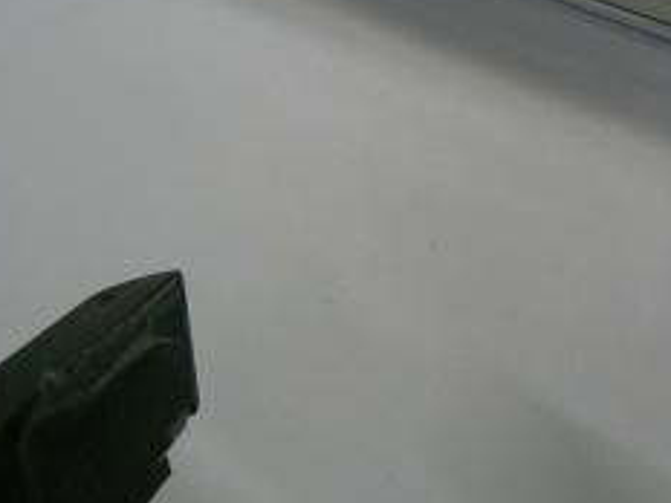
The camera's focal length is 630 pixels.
Input: Does the surface at (253,443) lie beyond 0.12 m of the camera?
Output: yes
Input: Can you measure the surface at (143,134) to the surface at (241,119)? Reply in plain English.
Output: Best guess: 0.033 m.
Input: Estimate the camera's range to the surface at (429,235). Reply in plain English.
Output: I'd say 0.171 m.
Input: Does the surface at (331,67) fall at a range of less than 0.4 m from the camera?
Output: yes
Input: Need depth of the surface at (143,134) from the camera. Reply in plain English.
Output: Roughly 0.218 m from the viewpoint.
Input: camera to the surface at (241,119) distance pls
Reply in plain English.
Output: The depth is 0.213 m.
Input: Answer this for the image: the surface at (646,394) closer to the camera than the surface at (163,241)?
Output: yes
